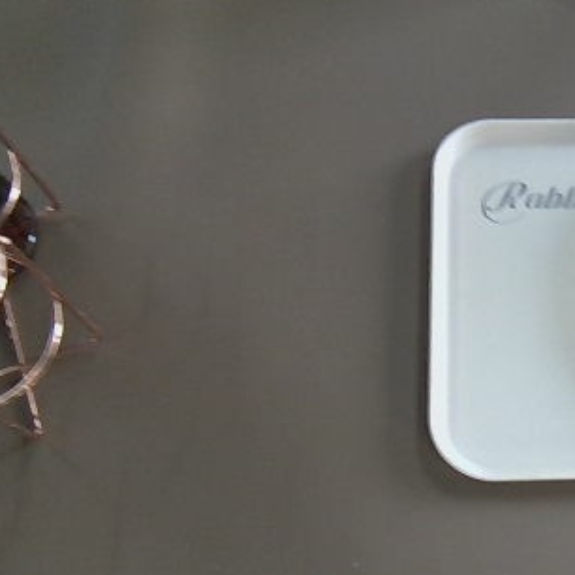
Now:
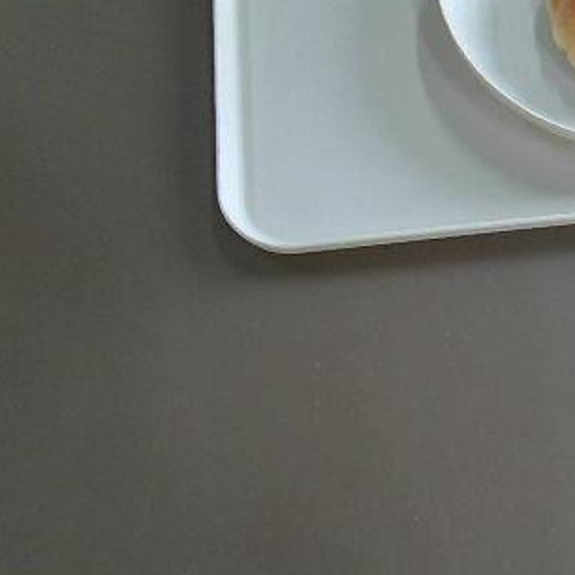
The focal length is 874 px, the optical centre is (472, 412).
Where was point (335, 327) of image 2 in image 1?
[526, 553]
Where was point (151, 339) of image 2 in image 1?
[362, 549]
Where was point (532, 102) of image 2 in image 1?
out of view
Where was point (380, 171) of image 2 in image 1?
[570, 409]
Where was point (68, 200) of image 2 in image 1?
[290, 408]
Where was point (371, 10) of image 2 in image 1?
[565, 252]
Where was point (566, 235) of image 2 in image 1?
out of view
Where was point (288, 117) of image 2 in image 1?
[489, 348]
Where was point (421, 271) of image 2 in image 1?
out of view
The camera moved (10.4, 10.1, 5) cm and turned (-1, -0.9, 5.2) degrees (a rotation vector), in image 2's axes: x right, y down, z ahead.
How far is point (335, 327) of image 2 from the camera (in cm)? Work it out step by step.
Match in image 1: (526, 553)
Lens distortion: small
With the camera's turn undone = (526, 553) rotated by (1, 0.9, -5.2) degrees = (551, 531)
Shift in x = 551 − 335 = 216 px
Pixels from centre = 551 − 472 = 79 px
Depth = (focal length × move right − pixels from centre × move ahead) / shift = (874 × 10.4 − 79 × 5) / 216 = (9089.6 − 395) / 216 = 8694.6 / 216 = 40.3 cm
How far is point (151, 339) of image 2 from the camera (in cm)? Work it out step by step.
Match in image 1: (362, 549)
Lens distortion: small
With the camera's turn undone = (362, 549) rotated by (1, 0.9, -5.2) degrees = (388, 542)
Shift in x = 388 − 151 = 237 px
Pixels from centre = 388 − 472 = -84 px
Depth = (focal length × move right − pixels from centre × move ahead) / shift = (874 × 10.4 − (-84) × 5) / 237 = (9089.6 − (-420)) / 237 = 9509.6 / 237 = 40.1 cm
